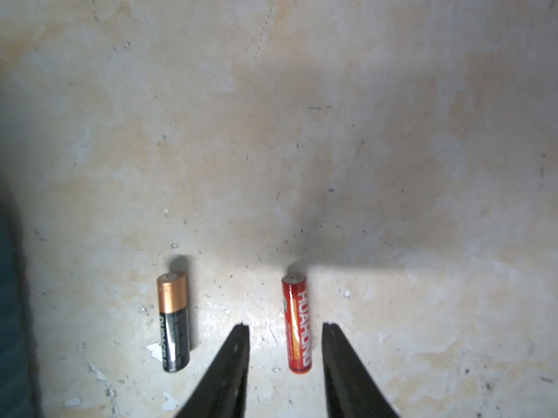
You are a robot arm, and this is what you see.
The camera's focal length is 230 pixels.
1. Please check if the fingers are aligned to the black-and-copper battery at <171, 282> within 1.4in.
nope
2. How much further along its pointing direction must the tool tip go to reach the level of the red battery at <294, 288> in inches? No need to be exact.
~1in
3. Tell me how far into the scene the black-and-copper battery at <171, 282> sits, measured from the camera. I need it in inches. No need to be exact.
~5in
